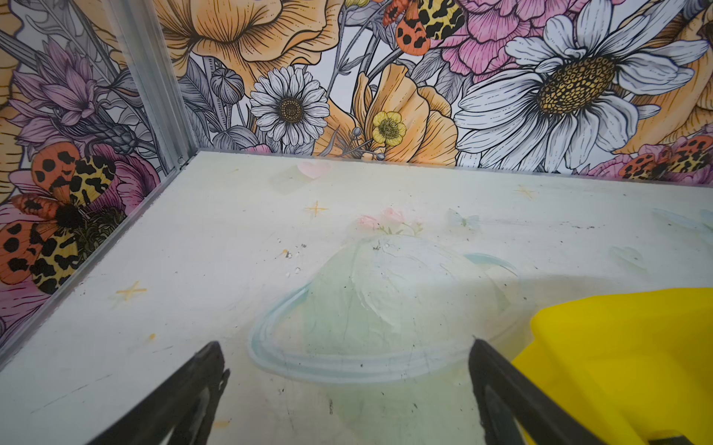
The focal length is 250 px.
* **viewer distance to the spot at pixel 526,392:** 6.9 cm.
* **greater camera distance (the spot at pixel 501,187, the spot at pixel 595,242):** The spot at pixel 501,187.
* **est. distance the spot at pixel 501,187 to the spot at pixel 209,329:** 42.5 cm.
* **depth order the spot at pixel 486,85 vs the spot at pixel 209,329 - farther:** The spot at pixel 486,85.
